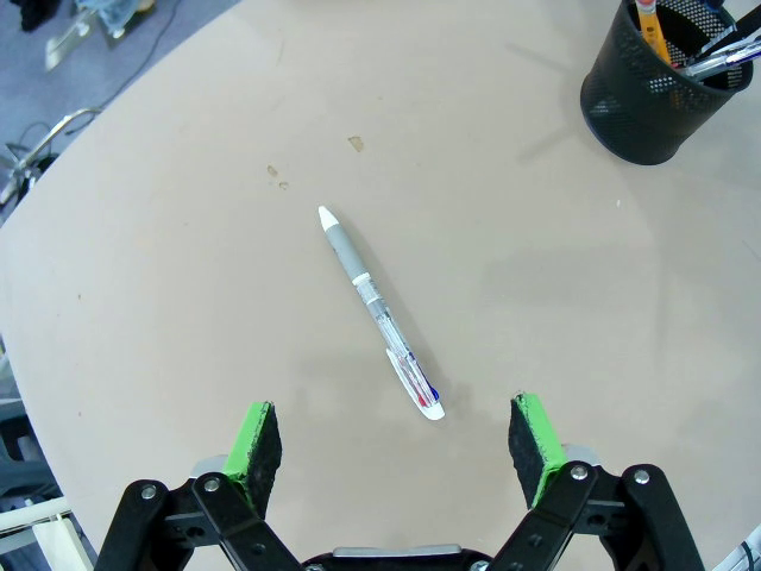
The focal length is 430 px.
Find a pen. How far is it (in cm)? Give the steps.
Location: (381, 312)
Edges: (318, 209), (437, 419)
Span in pixels = √((437 − 318)² + (419 − 209)²) = 241 px
Real span ≈ 14.1 cm
Distance = focal length × real span ÷ span in pixels = 430 × 14.1 ÷ 241 = 25.2 cm
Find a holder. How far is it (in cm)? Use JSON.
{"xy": [660, 91], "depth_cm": 16.4}
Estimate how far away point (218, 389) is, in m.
0.259
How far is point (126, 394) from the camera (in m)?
0.269
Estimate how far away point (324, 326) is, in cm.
25.4
